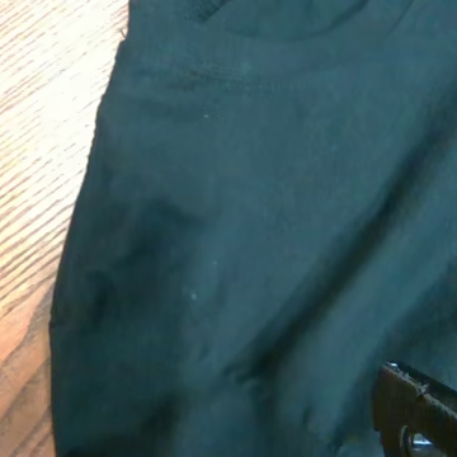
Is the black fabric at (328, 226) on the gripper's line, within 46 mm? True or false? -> False
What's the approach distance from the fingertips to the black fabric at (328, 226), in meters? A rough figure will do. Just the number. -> 0.11
